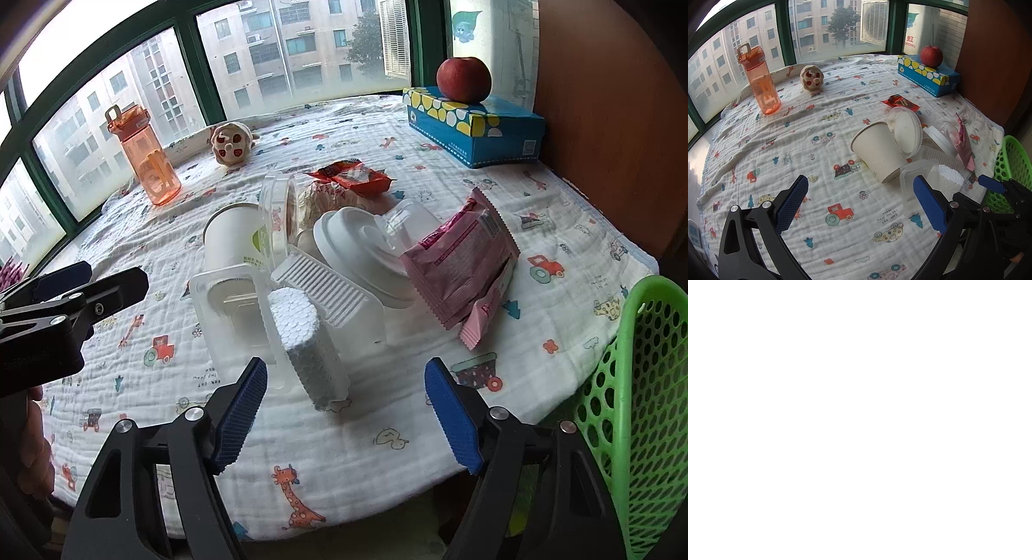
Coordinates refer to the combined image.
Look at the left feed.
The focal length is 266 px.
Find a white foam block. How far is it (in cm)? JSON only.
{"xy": [307, 344], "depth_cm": 11.9}
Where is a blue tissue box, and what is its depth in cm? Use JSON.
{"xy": [473, 124], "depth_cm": 26.0}
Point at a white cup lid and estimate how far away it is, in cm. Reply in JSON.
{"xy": [357, 254], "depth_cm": 16.1}
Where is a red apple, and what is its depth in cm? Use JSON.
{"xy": [465, 79], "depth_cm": 25.7}
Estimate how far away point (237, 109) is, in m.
0.54
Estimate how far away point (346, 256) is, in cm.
16.1
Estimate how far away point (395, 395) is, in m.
0.16
